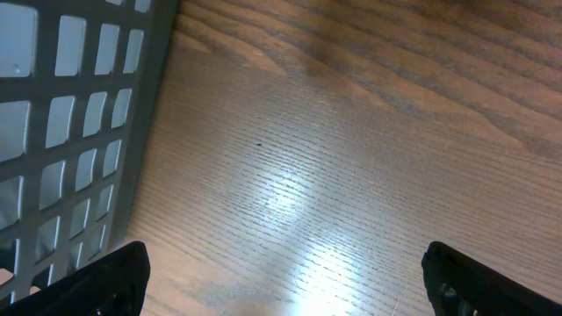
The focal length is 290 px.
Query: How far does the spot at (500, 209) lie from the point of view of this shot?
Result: It's 7.6 inches away.
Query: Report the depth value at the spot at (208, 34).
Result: Roughly 8.2 inches.
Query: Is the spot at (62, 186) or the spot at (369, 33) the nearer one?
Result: Closer: the spot at (62, 186)
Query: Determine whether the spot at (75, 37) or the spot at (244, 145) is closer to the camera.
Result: The spot at (75, 37) is nearer.
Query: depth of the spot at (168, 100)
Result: Roughly 9.0 inches.
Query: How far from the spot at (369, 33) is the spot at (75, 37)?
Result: Roughly 6.3 inches.
